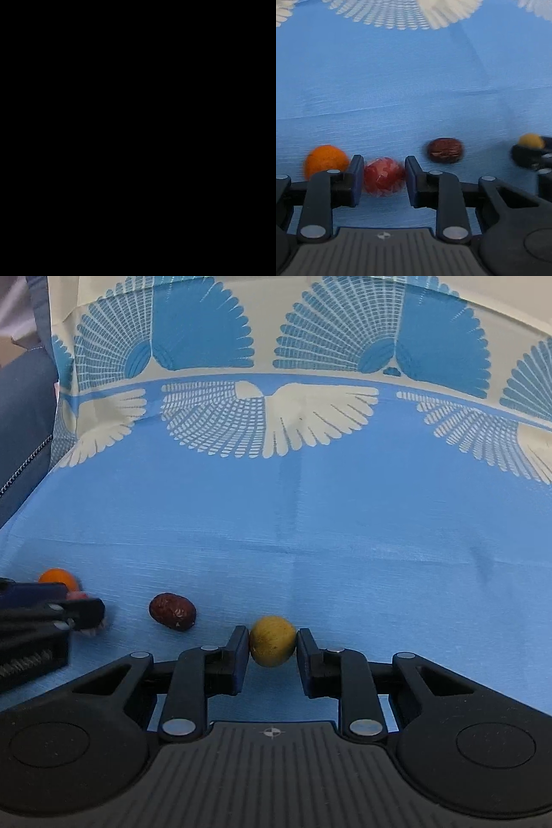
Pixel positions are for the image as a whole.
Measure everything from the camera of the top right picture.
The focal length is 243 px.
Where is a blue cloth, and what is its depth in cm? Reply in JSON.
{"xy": [393, 80], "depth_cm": 25.1}
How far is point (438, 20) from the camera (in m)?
0.304
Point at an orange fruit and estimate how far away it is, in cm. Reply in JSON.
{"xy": [324, 158], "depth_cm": 17.0}
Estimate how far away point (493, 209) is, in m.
0.069
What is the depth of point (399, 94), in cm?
24.2
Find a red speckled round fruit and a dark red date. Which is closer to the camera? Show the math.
Red speckled round fruit: at (384, 178), depth ≈ 13.6 cm
Dark red date: at (445, 150), depth ≈ 19.5 cm
Compare the depths: 13.6 < 19.5
Answer: red speckled round fruit
